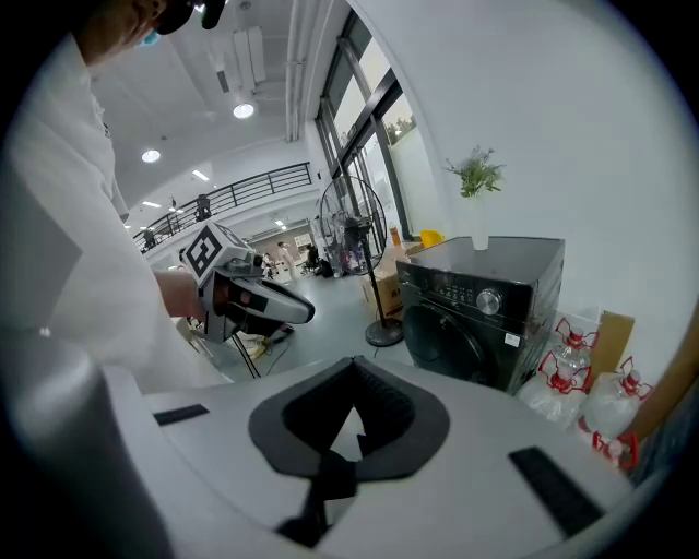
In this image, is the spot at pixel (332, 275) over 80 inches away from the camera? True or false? True.
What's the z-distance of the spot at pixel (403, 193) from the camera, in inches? 80.3 inches.
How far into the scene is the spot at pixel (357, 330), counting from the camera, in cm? 178.0 centimetres.
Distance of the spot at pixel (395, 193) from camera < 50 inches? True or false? False.
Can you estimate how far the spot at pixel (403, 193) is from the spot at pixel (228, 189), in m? 5.497 metres.
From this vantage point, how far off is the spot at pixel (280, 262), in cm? 537.6 centimetres.
